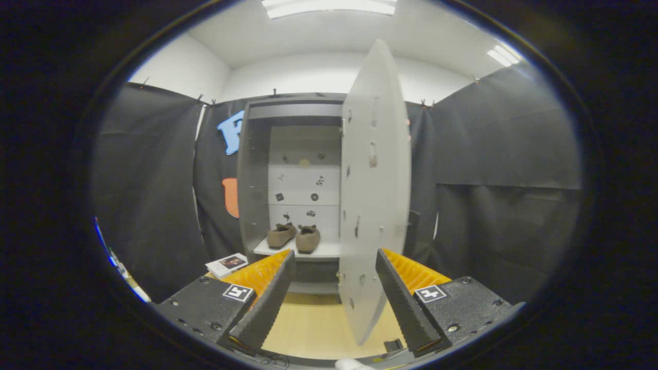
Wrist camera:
does the surface at (230, 180) sit further than 200 cm away from the lens
Yes or no?
Answer: No.
Give the pixel coordinates of a grey shoe cabinet. It may not be in the frame, in which case answer "absent".
Answer: (253, 169)
What's the distance to the surface at (420, 185) from the camera position?
Answer: 109.1 cm.
Locate a white booklet and estimate the distance from the camera (cm). It may not be in the frame, in which case answer "absent".
Answer: (226, 264), 67.7 cm
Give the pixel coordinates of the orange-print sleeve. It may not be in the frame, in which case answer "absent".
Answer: absent
